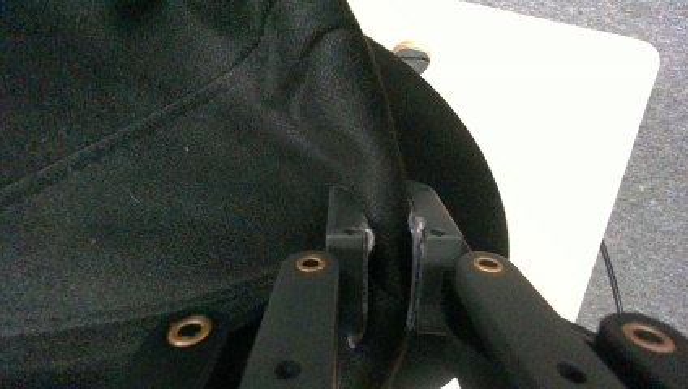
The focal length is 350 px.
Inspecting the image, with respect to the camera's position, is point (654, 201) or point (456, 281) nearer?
point (456, 281)

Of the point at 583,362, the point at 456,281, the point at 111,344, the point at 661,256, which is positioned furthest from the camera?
the point at 661,256

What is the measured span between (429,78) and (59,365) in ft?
1.30

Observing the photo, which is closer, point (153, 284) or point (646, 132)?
point (153, 284)

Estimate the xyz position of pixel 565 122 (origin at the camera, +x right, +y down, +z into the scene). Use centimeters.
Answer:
(23.5, -7.6, 37.1)

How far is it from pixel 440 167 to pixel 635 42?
376 mm

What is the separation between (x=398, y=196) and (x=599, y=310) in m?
1.04

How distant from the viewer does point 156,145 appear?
6.50 inches

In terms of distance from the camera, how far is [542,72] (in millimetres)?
383

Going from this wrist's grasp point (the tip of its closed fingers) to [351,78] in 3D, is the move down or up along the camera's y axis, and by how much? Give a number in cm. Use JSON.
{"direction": "up", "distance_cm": 4.2}

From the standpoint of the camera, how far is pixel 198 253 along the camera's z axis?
14.4 cm

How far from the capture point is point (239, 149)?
0.539 feet

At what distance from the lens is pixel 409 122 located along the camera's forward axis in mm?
150

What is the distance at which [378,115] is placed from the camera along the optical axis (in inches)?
3.97

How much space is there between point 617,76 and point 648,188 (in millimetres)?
713

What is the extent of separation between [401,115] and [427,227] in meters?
0.08

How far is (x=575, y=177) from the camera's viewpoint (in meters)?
0.36

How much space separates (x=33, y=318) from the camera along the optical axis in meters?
0.13

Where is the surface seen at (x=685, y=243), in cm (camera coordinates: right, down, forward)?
(83.1, 12.1, 85.2)

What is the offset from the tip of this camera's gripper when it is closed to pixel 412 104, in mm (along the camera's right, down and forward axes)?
(21, -45, 38)

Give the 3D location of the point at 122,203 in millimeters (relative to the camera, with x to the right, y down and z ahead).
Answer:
(-98, 4, 156)

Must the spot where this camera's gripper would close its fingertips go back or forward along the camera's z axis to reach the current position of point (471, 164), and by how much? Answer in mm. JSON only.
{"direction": "forward", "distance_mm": 36}

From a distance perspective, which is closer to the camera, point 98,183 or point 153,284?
point 153,284

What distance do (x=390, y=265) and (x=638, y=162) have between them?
3.594 ft

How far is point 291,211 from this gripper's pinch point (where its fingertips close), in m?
0.05

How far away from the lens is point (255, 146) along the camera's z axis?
0.537ft

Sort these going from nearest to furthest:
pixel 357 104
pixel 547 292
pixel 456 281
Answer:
1. pixel 456 281
2. pixel 357 104
3. pixel 547 292
